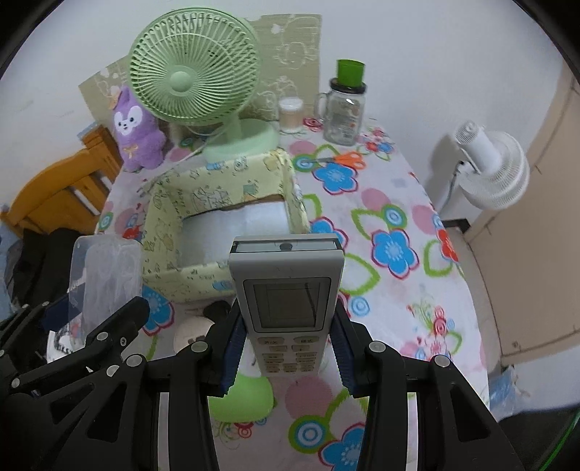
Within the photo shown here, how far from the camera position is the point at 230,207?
0.35 m

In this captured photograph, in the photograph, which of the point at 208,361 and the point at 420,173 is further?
the point at 420,173

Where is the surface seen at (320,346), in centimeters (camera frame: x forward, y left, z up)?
(11.3, -1.8, -5.4)

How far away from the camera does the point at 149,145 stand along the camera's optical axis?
391 mm

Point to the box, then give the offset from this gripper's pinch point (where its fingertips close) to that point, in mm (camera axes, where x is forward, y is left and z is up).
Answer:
(232, 203), offset (202, 87, 106)

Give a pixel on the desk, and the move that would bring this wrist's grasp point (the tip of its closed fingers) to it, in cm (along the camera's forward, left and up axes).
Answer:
[391,203], offset (22.4, -17.8, 11.5)

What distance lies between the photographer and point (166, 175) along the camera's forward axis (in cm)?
42.1

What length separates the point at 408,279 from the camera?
28.6 centimetres

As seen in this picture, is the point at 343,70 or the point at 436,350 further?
the point at 343,70

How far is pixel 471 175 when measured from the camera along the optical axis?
48.6 centimetres

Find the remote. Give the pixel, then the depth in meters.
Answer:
[286, 290], 0.089 meters

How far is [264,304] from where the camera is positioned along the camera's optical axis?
0.09 meters

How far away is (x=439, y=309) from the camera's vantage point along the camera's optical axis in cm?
26.0

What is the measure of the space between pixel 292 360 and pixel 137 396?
0.09 meters

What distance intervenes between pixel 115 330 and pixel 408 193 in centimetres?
44.4

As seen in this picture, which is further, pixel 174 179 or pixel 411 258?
pixel 411 258

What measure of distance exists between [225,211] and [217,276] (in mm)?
156

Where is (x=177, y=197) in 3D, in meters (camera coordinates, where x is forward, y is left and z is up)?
(0.299, 0.166, 0.076)

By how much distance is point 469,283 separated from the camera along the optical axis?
976 millimetres

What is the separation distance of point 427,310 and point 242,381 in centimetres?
26.1
